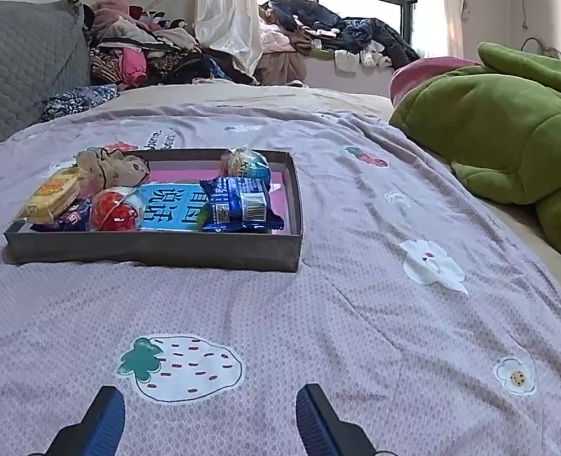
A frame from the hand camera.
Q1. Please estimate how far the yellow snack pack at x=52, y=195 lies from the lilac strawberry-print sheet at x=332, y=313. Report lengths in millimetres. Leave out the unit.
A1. 294

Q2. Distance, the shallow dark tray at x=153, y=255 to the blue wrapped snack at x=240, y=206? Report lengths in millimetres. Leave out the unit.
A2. 89

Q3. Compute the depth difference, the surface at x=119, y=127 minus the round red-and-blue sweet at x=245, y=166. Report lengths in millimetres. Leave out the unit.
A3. 325

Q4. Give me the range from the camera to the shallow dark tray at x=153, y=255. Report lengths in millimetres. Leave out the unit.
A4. 303

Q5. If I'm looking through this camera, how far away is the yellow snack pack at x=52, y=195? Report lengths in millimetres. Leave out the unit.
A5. 311

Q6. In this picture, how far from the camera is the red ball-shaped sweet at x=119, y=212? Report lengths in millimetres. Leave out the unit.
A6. 307

